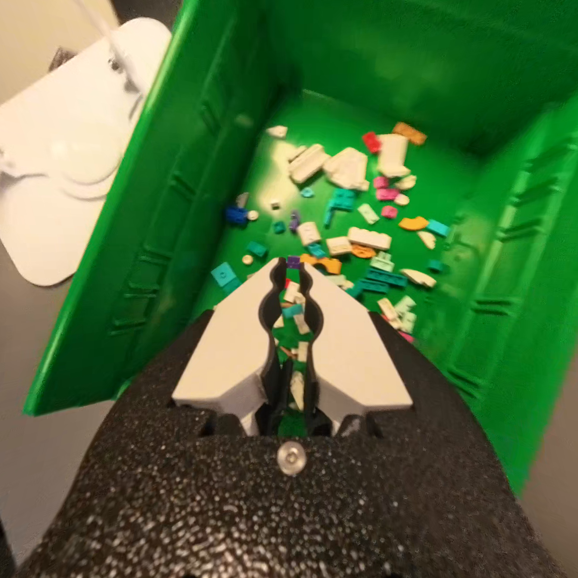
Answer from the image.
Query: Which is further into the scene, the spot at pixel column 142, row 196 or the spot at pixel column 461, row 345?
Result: Probably the spot at pixel column 461, row 345.
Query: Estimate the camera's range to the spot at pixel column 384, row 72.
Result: Roughly 173 millimetres.
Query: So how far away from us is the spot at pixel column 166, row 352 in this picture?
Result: It's roughly 77 millimetres from the lens.
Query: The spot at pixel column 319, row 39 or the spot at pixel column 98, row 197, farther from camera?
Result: The spot at pixel column 98, row 197 is more distant.
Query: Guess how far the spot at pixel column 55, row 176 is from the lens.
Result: The spot at pixel column 55, row 176 sits about 214 millimetres away.
